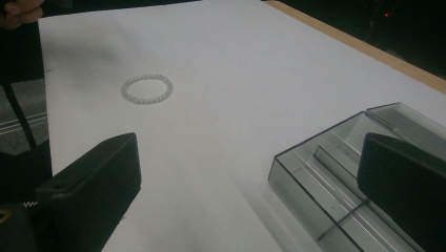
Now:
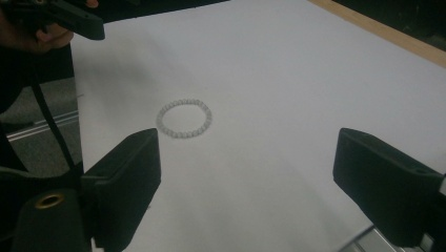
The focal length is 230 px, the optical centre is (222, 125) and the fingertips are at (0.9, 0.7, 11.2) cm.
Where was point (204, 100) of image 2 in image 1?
[167, 76]
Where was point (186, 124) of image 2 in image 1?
[149, 93]
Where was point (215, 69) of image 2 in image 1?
[179, 53]
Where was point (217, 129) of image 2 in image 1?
[177, 98]
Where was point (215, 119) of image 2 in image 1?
[175, 90]
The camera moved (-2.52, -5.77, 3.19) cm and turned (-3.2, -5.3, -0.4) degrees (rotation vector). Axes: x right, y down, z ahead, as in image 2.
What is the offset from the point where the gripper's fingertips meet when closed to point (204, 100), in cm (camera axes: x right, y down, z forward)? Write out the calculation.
Same point in image 1: (167, 76)
Lens distortion: small
Corrected for the turn = (167, 76) rotated by (3.2, 5.3, 0.4) degrees = (189, 63)
Parallax in y = 63 - 100 = -37 px
Pixels from centre = 63 - 125 = -62 px
Depth = (focal length · move down - pixels from centre · move ahead) / parallax = (230 · (-5.77) - (-62) · 3.19) / (-37) = (-1327.1 - (-197.78)) / (-37) = -1129.32 / (-37) = 30.5 cm
Right of the camera = (x - centre x) · depth / focal length = (204 - 222) · 30.5 / 230 = -2.4 cm
Down from the camera = (y - centre y) · depth / focal length = (100 - 125) · 30.5 / 230 = -3.3 cm
From the fingertips = (right, down, depth) - fingertips = (-2.4, -3.3, 30.5) - (0.9, 0.7, 11.2) = (-3.3, -4.0, 19.3) cm
Between the fingers? no
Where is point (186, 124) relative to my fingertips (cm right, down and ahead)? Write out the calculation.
Same point in image 1: (149, 93)
Lens distortion: small
Corrected for the turn = (149, 93) rotated by (3.2, 5.3, 0.4) degrees = (172, 80)
Parallax in y = 80 - 124 = -44 px
Pixels from centre = 80 - 125 = -45 px
Depth = (focal length · move down - pixels from centre · move ahead) / parallax = (230 · (-5.77) - (-45) · 3.19) / (-44) = (-1327.1 - (-143.55)) / (-44) = -1183.55 / (-44) = 26.9 cm
Right of the camera = (x - centre x) · depth / focal length = (186 - 222) · 26.9 / 230 = -4.2 cm
Down from the camera = (y - centre y) · depth / focal length = (124 - 125) · 26.9 / 230 = -0.1 cm
From the fingertips = (right, down, depth) - fingertips = (-4.2, -0.1, 26.9) - (0.9, 0.7, 11.2) = (-5.1, -0.8, 15.7) cm
Between the fingers? no
